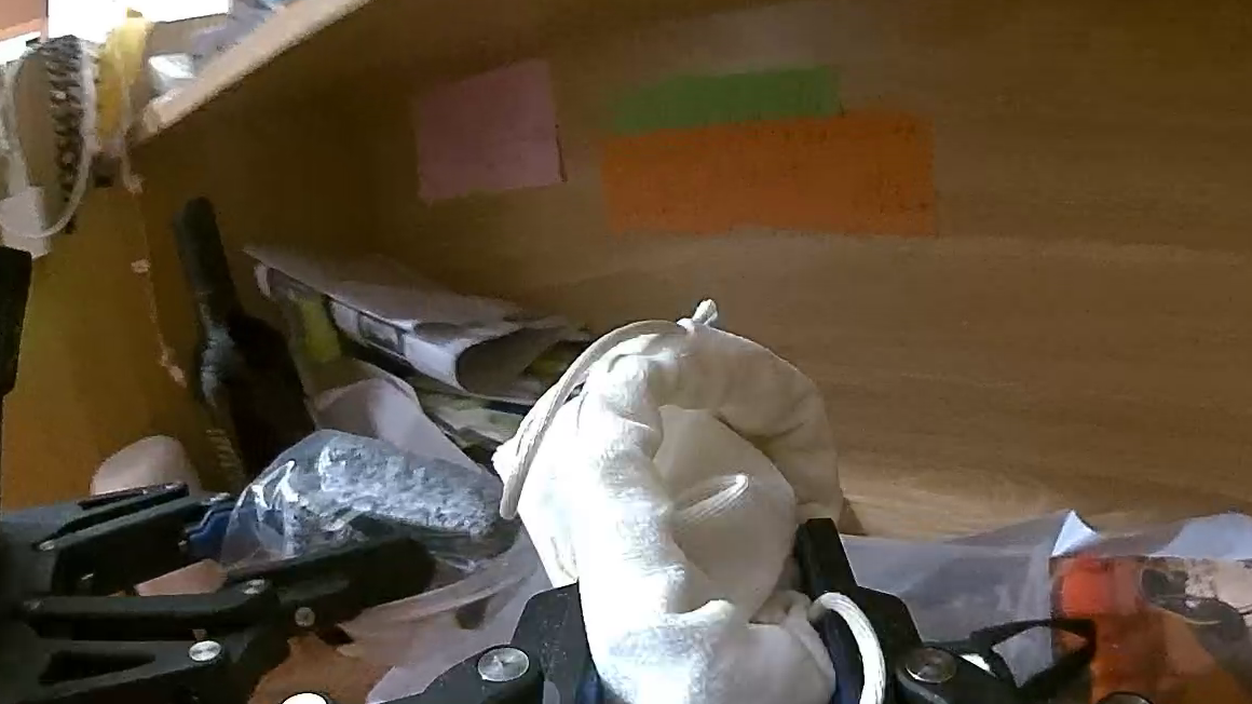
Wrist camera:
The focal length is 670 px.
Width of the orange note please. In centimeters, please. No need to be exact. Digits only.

6

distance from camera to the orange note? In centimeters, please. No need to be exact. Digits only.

34

